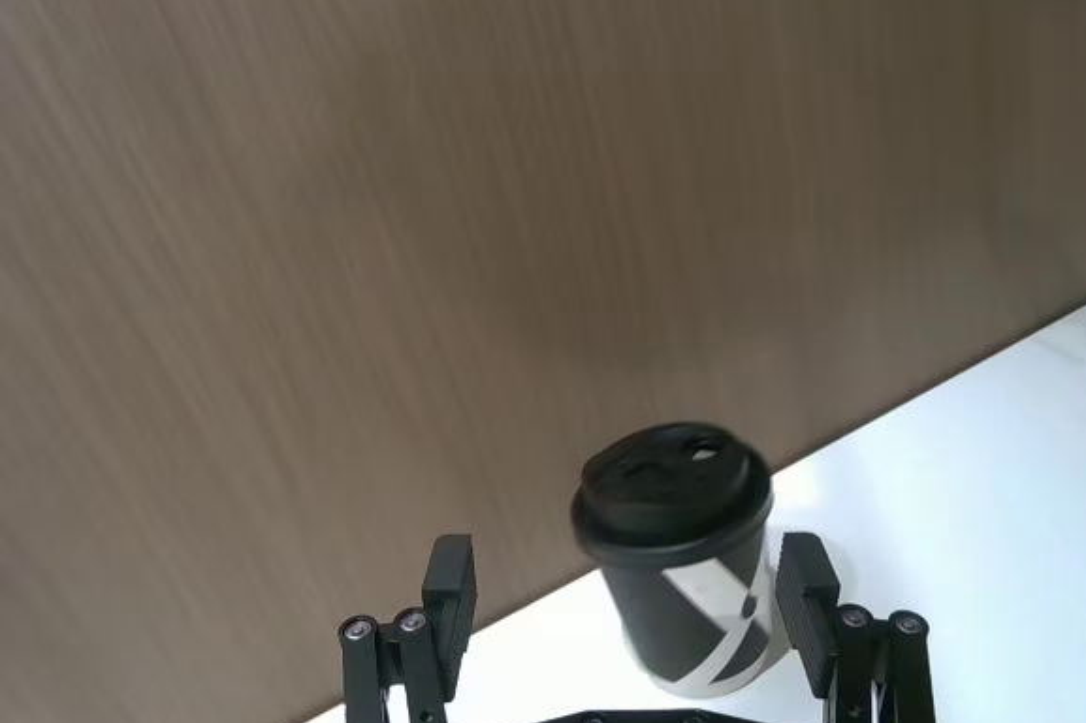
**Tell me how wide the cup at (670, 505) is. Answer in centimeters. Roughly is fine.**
Best guess: 7 cm.

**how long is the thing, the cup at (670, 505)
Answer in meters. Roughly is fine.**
close to 0.12 m

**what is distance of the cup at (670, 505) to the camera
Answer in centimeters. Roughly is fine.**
The camera is 29 cm from the cup at (670, 505).

